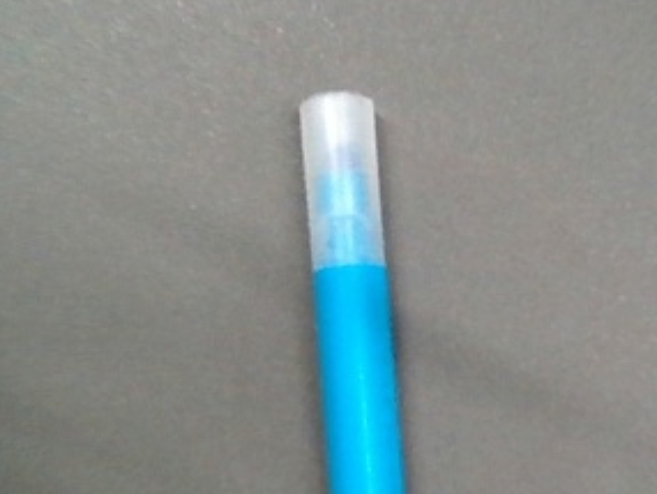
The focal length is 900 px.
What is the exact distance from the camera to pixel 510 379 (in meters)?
0.189

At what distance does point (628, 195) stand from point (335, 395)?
76 mm

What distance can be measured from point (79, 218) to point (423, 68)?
0.081 meters

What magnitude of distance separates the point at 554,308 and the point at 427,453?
0.042 meters

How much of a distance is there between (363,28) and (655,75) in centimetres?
6.4

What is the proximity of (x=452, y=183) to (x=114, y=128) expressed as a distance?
7.5 cm

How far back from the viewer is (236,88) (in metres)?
0.202

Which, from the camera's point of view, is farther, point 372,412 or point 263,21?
point 263,21

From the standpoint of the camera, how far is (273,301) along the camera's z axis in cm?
19.7

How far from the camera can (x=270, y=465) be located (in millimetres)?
193

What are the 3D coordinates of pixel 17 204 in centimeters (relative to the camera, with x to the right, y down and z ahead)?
(-6.7, -0.8, 20.6)

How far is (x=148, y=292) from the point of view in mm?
201

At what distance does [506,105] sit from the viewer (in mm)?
195

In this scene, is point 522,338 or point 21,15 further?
point 21,15

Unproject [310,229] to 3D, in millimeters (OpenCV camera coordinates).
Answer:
(-4, -3, 197)

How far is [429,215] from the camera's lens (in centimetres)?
19.5

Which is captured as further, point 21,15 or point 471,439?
point 21,15

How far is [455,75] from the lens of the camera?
197 millimetres

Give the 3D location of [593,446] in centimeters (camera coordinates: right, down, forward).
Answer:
(5.7, 4.3, 18.5)

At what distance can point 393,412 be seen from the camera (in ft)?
0.604

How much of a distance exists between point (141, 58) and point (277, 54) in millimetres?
30
